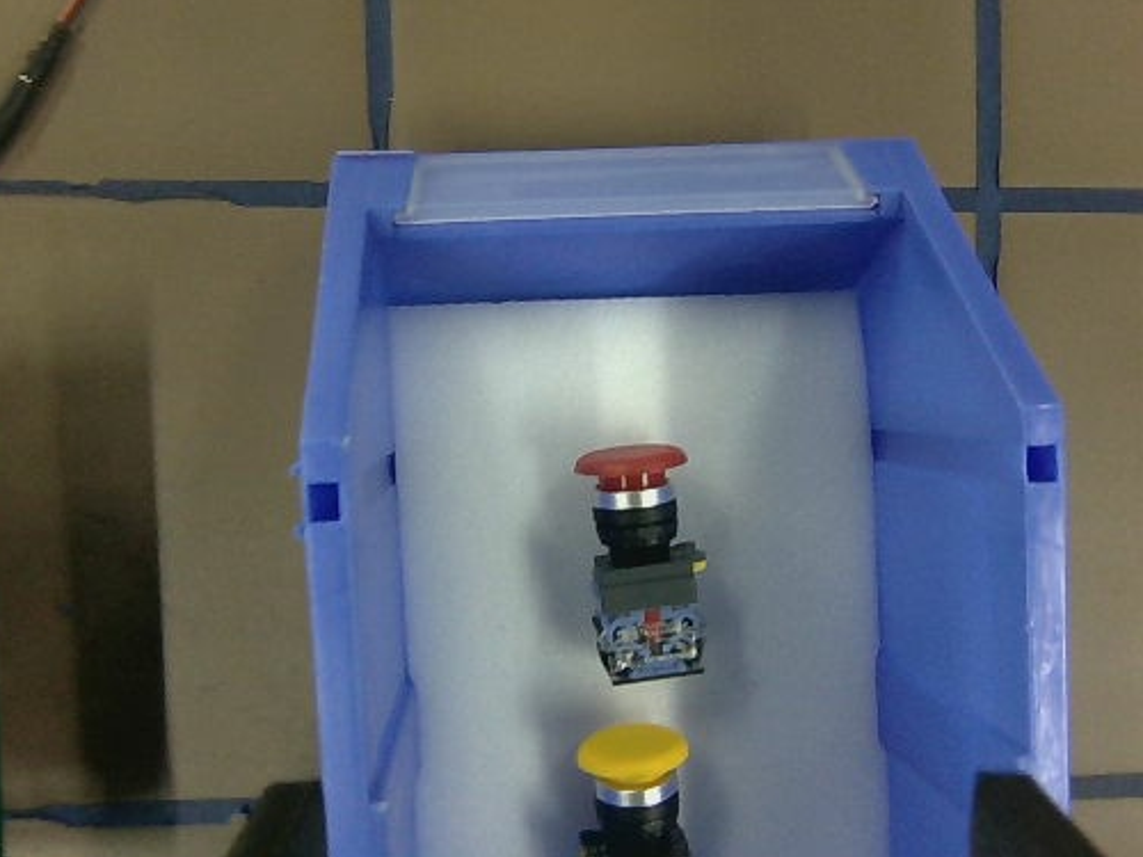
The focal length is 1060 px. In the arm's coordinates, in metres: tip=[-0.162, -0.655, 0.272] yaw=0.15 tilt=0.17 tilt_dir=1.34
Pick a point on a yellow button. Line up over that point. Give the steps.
Yellow button: pixel (634, 757)
Going straight down, the gripper lands at: (561, 605)
Gap right in the picture ≈ 0.023 m
Gap up in the picture ≈ -0.049 m
Picture right, in the arm's axes = (cos(yaw), sin(yaw)) = (cos(0.15), sin(0.15)) = (0.989, 0.149)
Picture up, in the arm's axes = (-sin(yaw), cos(yaw)) = (-0.149, 0.989)
Move = gap right × picture right + gap up × picture up = 0.023 × (0.989, 0.149) + (-0.049) × (-0.149, 0.989) = (0.030, -0.045) m
Goal = tip + move = (-0.162, -0.655) + (0.030, -0.045) = (-0.132, -0.700) m
Distance to move = √(0.030² + (-0.045)²) = 0.054 m
Lined up already (within 0.02 m)? 0.054 ≥ 0.02, so no
